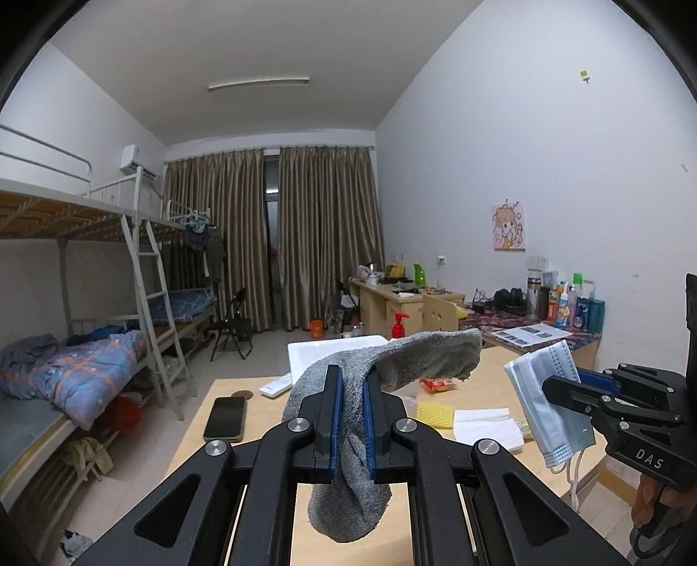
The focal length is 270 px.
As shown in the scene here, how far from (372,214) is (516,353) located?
131.66 inches

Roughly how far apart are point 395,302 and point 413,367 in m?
1.92

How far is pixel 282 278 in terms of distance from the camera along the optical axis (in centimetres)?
365.4

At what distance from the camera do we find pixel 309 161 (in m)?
3.49

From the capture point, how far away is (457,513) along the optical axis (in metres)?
0.04

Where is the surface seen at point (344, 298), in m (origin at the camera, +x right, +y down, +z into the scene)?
(-0.069, -0.046, 3.260)

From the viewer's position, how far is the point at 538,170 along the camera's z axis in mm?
1085

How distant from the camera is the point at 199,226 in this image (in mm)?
2533

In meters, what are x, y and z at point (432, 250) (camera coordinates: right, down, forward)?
(0.784, -0.501, 2.444)

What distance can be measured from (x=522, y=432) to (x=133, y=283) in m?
3.65

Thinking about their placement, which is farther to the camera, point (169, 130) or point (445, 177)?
point (169, 130)

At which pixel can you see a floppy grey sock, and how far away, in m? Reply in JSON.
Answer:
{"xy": [405, 362], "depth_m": 0.134}

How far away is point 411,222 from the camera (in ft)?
9.39

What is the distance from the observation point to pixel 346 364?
0.12 metres

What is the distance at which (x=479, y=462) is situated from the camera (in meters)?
0.06

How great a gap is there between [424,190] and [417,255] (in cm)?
70.1

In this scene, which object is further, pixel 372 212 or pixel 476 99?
pixel 372 212

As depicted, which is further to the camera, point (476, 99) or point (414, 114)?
point (414, 114)
